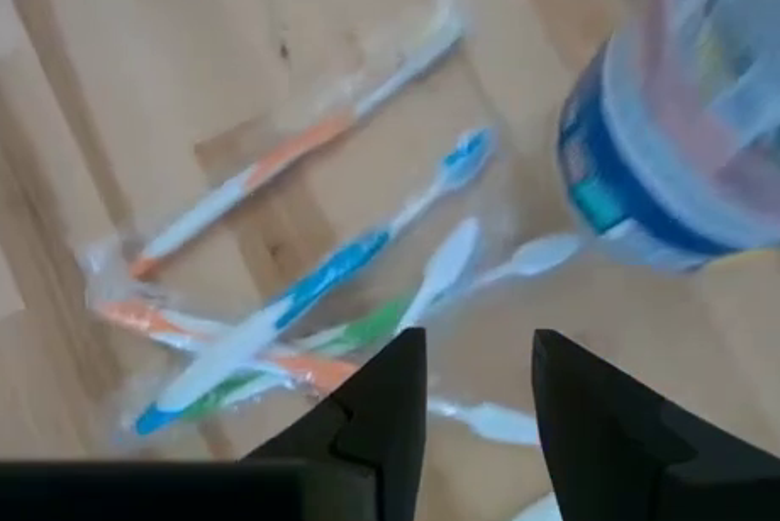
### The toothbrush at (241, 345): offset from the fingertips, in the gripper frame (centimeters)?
Left by 8.3 cm / down by 5.2 cm / forward by 9.3 cm.

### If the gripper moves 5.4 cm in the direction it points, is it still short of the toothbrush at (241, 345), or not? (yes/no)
Yes.

